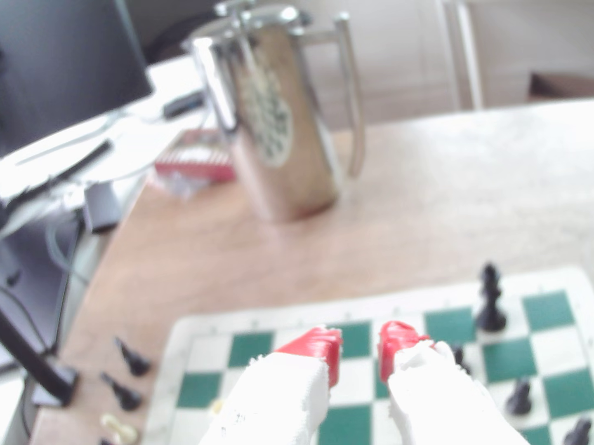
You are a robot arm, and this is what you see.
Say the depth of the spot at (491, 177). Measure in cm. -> 40.5 centimetres.
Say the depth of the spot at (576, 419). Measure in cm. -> 23.5 centimetres.
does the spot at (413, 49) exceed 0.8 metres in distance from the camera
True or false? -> True.
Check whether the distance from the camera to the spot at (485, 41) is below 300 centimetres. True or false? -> True.
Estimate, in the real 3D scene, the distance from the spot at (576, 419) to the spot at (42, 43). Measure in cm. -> 66.7 centimetres.
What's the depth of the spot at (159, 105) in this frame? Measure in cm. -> 70.3 centimetres.
